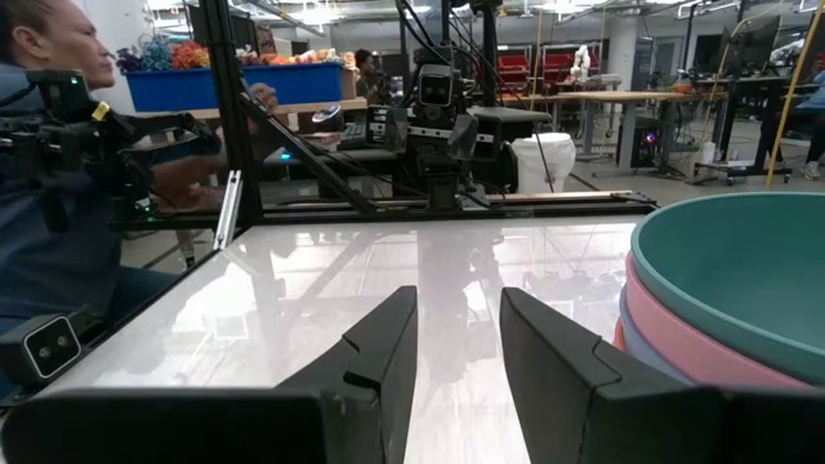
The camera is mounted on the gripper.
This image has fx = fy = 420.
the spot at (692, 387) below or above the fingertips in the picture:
below
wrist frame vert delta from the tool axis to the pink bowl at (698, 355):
1.6 inches down
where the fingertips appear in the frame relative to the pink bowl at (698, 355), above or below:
above
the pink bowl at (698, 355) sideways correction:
3.8 inches right
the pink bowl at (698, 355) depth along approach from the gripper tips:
1.3 inches
